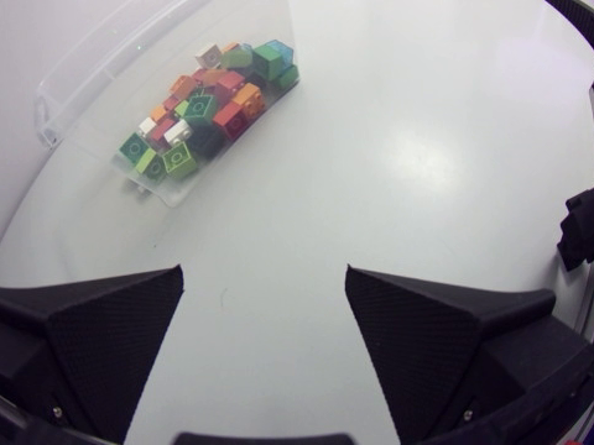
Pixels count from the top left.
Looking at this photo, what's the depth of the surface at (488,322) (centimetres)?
4.3 cm.
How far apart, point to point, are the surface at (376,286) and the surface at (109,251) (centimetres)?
33.2 cm.
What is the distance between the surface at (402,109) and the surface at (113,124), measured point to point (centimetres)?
28.6 cm.
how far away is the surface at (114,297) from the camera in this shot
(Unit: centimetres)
5.8 cm.
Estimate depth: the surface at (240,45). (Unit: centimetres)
22.6 cm.
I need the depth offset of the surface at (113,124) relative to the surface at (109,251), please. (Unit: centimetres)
-12.3 cm.
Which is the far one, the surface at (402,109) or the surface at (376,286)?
The surface at (402,109).
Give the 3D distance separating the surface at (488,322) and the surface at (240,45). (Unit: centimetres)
27.8 cm.
